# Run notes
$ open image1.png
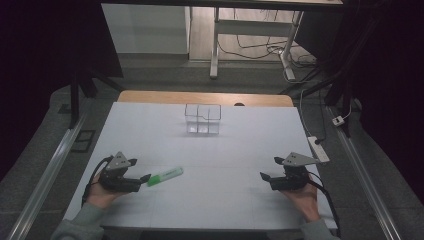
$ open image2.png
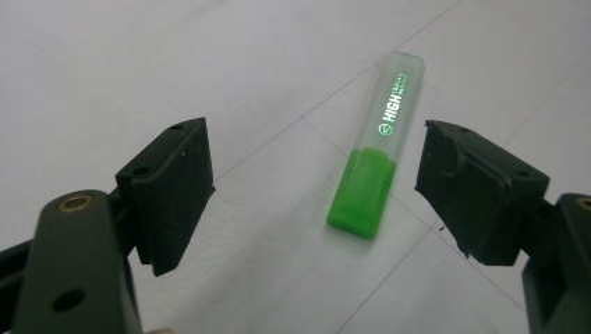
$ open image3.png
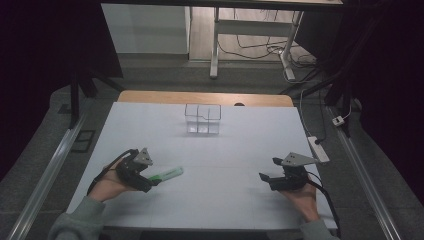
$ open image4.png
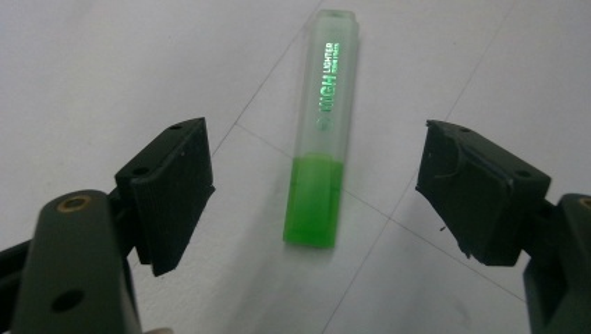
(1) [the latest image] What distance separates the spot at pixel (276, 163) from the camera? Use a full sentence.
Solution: The distance between the camera and the spot at pixel (276, 163) comes out to 154 mm.
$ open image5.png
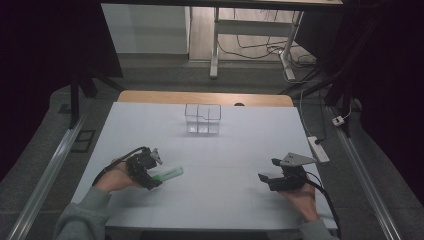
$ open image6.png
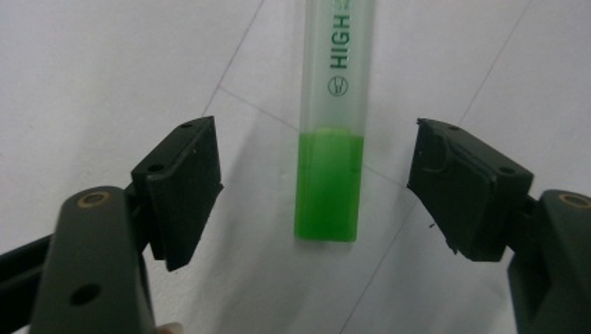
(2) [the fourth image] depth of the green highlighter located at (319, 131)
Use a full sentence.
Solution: The camera is separated from the green highlighter located at (319, 131) by 143 mm.
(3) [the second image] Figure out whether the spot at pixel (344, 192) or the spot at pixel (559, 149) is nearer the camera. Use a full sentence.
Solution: Between the spot at pixel (559, 149) and the spot at pixel (344, 192), the one more in the foreground is the spot at pixel (344, 192).
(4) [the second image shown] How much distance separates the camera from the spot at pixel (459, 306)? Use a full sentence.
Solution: The spot at pixel (459, 306) lies at roughly 130 mm from the camera.
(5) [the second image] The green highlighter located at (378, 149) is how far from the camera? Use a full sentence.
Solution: The green highlighter located at (378, 149) has a depth from the camera of 157 mm.
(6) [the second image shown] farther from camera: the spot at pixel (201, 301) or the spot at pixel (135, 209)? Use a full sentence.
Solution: Seen from the camera, of the spot at pixel (201, 301) and the spot at pixel (135, 209) the further one is the spot at pixel (201, 301).
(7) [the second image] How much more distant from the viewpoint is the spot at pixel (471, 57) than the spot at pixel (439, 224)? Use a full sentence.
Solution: From the camera, the spot at pixel (471, 57) is more distant than the spot at pixel (439, 224) by 57 mm.
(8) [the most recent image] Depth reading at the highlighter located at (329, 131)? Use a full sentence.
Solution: The estimated depth of the highlighter located at (329, 131) from the camera is 108 mm.
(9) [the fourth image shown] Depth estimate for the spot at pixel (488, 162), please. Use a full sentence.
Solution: The distance between the lens and the spot at pixel (488, 162) is 77 mm.
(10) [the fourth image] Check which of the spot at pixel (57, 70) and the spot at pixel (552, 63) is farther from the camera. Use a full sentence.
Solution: Between the spot at pixel (57, 70) and the spot at pixel (552, 63), the one lying at greater depth is the spot at pixel (57, 70).
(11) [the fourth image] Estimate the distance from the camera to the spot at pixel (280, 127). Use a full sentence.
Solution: The distance from the camera to the spot at pixel (280, 127) is 158 mm.
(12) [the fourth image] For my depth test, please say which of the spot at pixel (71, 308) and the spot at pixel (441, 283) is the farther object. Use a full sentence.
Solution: Of the spot at pixel (71, 308) and the spot at pixel (441, 283), the one farther from the camera is the spot at pixel (441, 283).
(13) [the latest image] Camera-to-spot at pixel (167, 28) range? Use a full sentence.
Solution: The spot at pixel (167, 28) is at a depth of 122 mm.
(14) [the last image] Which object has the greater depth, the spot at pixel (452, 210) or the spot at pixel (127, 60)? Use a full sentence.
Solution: As for the spot at pixel (452, 210) and the spot at pixel (127, 60), the farther away is the spot at pixel (127, 60).
